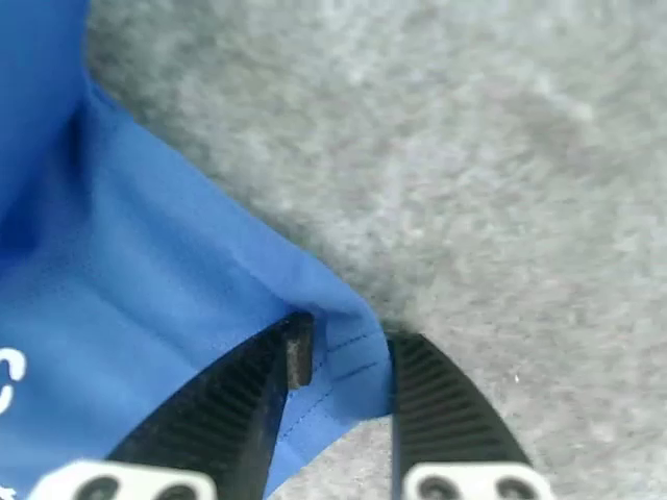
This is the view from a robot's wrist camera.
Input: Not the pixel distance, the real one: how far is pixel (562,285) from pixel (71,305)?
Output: Approximately 14.2 centimeters.
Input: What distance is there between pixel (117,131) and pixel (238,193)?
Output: Approximately 3.3 centimeters.
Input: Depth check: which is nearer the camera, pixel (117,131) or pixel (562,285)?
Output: Pixel (117,131).
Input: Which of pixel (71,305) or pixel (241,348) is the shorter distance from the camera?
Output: Pixel (241,348).
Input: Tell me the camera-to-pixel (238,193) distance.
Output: Approximately 13.0 centimeters.
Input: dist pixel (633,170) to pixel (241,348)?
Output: Approximately 10.8 centimeters.
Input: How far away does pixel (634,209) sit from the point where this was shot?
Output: Approximately 12.5 centimeters.
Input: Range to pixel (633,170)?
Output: Approximately 12.0 centimeters.
